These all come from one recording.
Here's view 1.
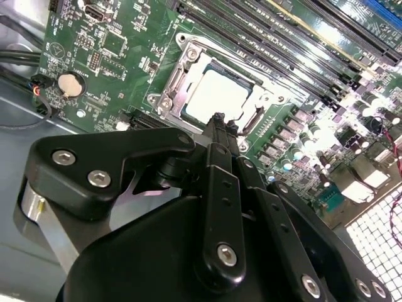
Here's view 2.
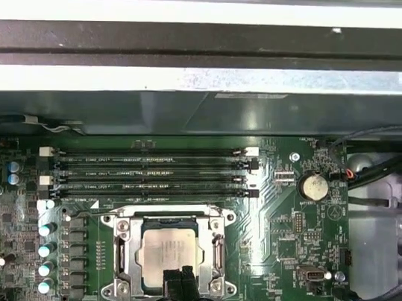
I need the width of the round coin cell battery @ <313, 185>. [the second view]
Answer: 2.3 cm
